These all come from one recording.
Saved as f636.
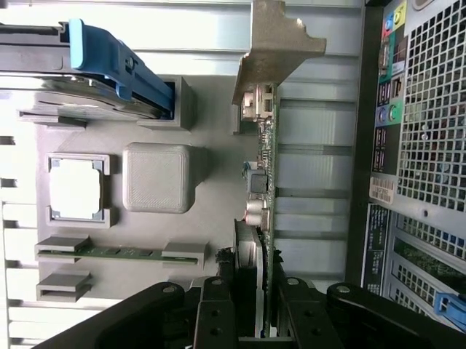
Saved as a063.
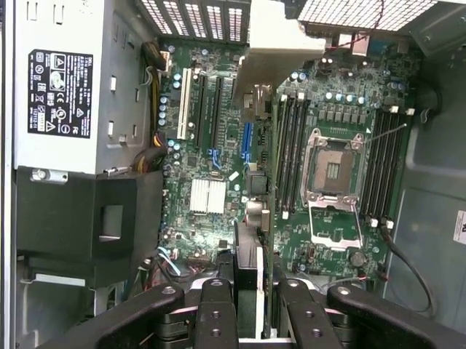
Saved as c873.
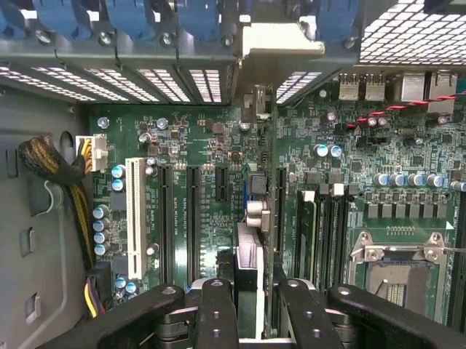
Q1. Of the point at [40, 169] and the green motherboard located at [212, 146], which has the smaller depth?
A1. The point at [40, 169]

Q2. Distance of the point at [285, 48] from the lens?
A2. 8.7 centimeters

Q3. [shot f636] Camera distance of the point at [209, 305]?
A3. 8.9 centimeters

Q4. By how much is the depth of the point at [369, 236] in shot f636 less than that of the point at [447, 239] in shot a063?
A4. 3.9 centimeters

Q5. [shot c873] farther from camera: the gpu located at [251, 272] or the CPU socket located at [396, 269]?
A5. The CPU socket

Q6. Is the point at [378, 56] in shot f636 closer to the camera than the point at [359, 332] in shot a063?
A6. No

